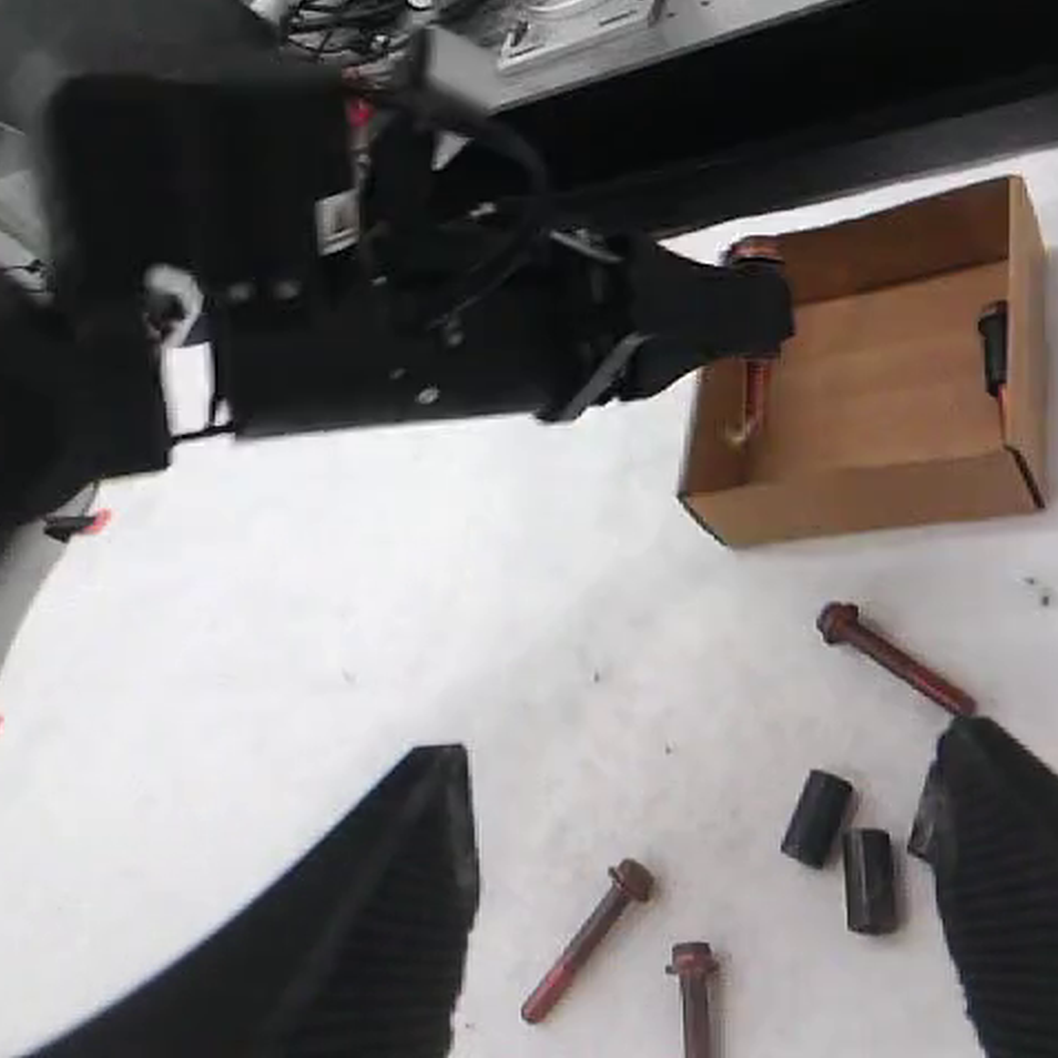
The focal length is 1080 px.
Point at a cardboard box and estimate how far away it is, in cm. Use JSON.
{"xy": [883, 435], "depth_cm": 51.7}
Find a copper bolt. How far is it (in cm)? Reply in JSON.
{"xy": [695, 963], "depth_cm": 41.8}
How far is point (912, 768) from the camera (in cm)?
42.6
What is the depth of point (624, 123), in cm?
74.0
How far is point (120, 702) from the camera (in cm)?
67.9
